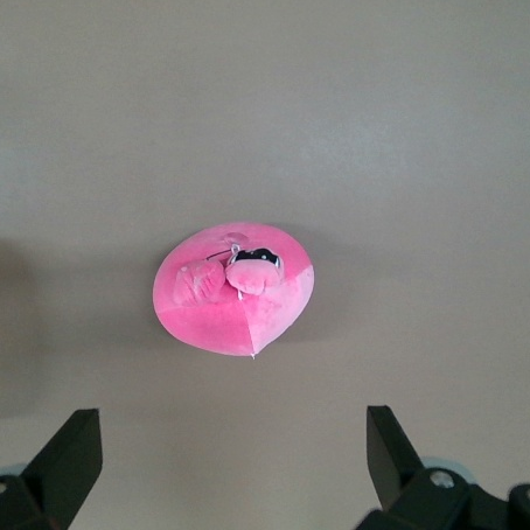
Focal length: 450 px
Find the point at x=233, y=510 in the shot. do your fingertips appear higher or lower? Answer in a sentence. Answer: In the shot, the fingertips appear higher than the point at x=233, y=510.
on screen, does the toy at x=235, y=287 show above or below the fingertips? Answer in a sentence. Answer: The toy at x=235, y=287 appears above the fingertips in the 2D image.
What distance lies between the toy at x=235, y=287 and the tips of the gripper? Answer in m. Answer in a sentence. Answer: Measured at the fingertips, my distance to the toy at x=235, y=287 is 0.287 meters.
